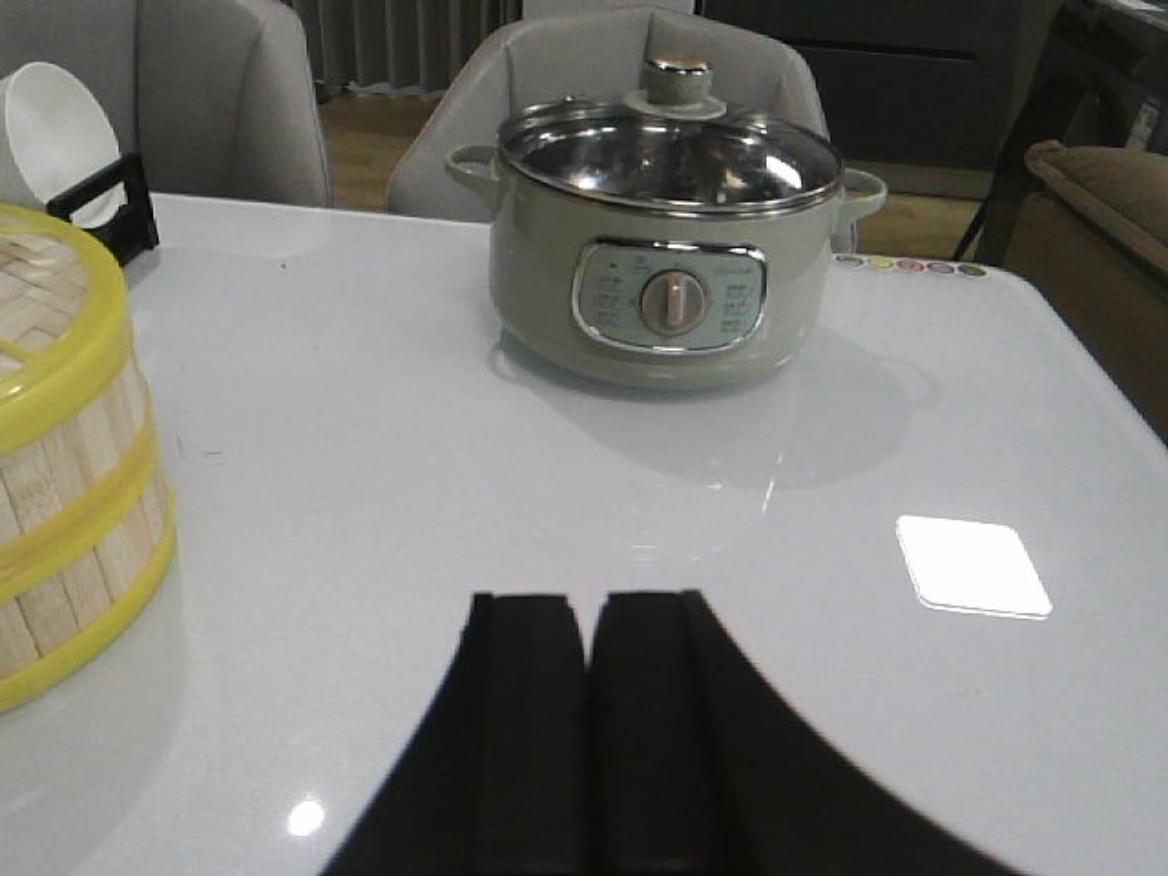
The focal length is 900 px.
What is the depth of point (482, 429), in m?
0.567
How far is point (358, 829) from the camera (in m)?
0.073
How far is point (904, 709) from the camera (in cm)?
40.6
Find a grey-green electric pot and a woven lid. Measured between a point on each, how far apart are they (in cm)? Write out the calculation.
Grey-green electric pot: pixel (663, 232), depth: about 53.0 cm
Woven lid: pixel (66, 333), depth: about 36.2 cm
Offset in the image plane: about 26.5 cm
Depth offset = 53.0 - 36.2 = 16.8 cm
Distance = sqrt(offset in the image plane^2 + depth offset^2) = sqrt(26.5^2 + 16.8^2) = 31.4 cm
